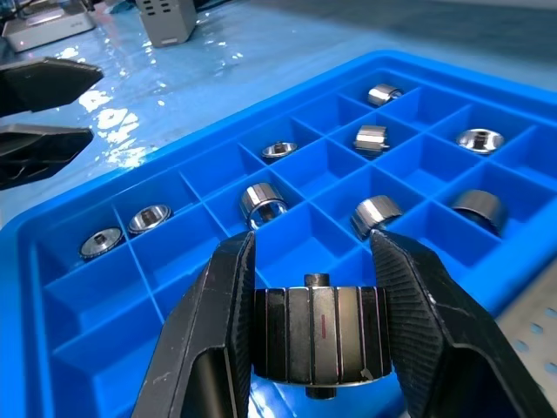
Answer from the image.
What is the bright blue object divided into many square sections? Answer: It is a plastic tray with compartments.
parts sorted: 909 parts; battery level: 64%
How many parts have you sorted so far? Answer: I have sorted 909 parts.
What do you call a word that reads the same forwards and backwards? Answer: A palindrome.
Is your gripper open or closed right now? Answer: It is closed around a ribbed metal part.
Please identify which of the surface at (508, 251) and the surface at (364, 188) is nearest the camera. Answer: The surface at (508, 251)
how far away is the metal roller at (321, 335) from the camera in this shot
[centimeters] Answer: ~7.6 centimeters
Tell me how far into the scene the surface at (503, 205) sits, measured from the camera. [centimeters] Answer: ~20.1 centimeters
is the surface at (428, 180) behind the surface at (17, 282) depth-wise Answer: Yep
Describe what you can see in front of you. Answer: My gripper is holding a ribbed metal part above a blue compartment tray that has shiny metal rings and cylinders in some of its sections, with another dark gripper at the left edge.
